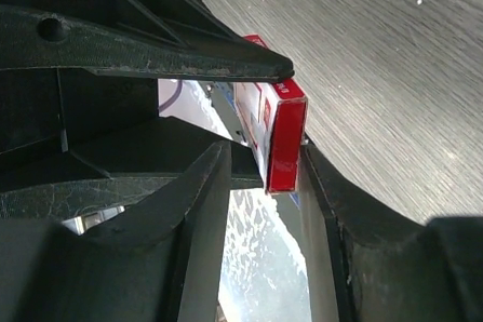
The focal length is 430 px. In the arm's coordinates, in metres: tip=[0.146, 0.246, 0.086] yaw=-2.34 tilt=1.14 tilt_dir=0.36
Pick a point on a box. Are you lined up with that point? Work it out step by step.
Box: pixel (271, 110)
Going straight down, the gripper lands at: (271, 148)
Offset right in the image ≈ -0.001 m
Offset up in the image ≈ 0.014 m
Image right, in the arm's axes = (cos(yaw), sin(yaw)) = (cos(-2.34), sin(-2.34)) = (-0.696, -0.718)
Image up, in the arm's axes = (-sin(yaw), cos(yaw)) = (0.718, -0.696)
Move = offset right * image right + offset up * image up = -0.001 * (-0.696, -0.718) + 0.014 * (0.718, -0.696) = (0.011, -0.009) m
Goal = tip + move = (0.146, 0.246) + (0.011, -0.009) = (0.157, 0.237) m
Distance to move = sqrt(0.011^2 + (-0.009)^2) = 0.014 m
Lined up (within 0.02 m)? 0.014 < 0.02, so yes
